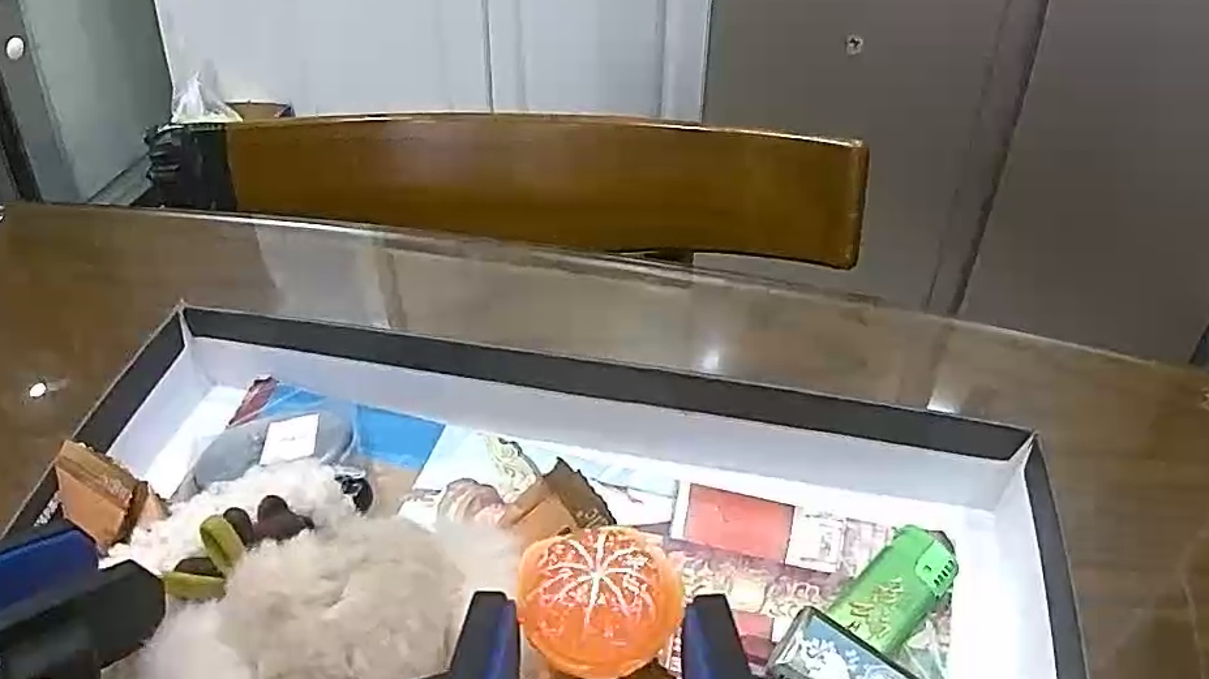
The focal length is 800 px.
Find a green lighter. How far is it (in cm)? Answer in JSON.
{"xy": [899, 585], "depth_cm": 21.7}
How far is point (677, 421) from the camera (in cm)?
26.1
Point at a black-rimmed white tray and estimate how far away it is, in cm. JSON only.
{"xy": [612, 370], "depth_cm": 25.9}
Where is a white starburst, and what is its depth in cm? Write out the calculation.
Location: (601, 601)
Opposite edges: (547, 554), (647, 608)
Apparent span = sqrt((647 - 547)**2 + (608 - 554)**2) = 114 px
Physical span ~ 1.7 cm
Distance from the camera = focal length * physical span / apparent span = 800 * 1.7 / 114 = 11.9 cm
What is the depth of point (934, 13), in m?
0.898
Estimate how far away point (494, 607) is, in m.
0.114
